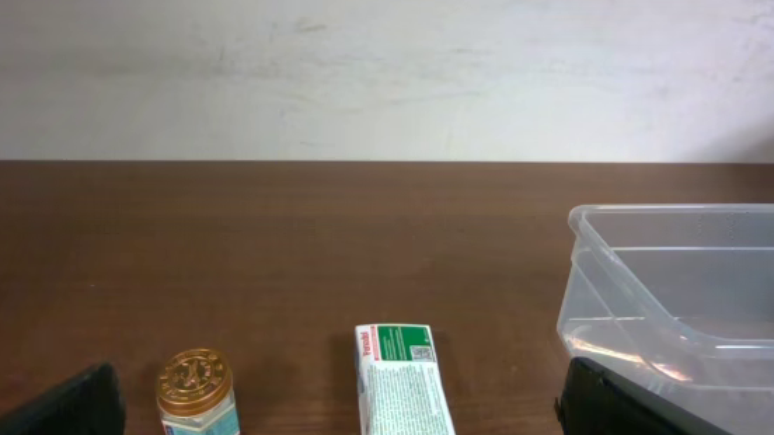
**Question:** Sweeping your eyes across from the right edge, would the container seen at (717,257) be seen after or before the midpoint?
**Answer:** Before

**Question:** A person stands in front of the camera, facing it. Which of their hands, right or left, is farther from the jar seen at (197,400)?
**Answer:** Left

**Question:** If the gripper moved sideways into the jar seen at (197,400), which side of the gripper, right or left, would lead into the contact, as the camera sees it?
**Answer:** Left

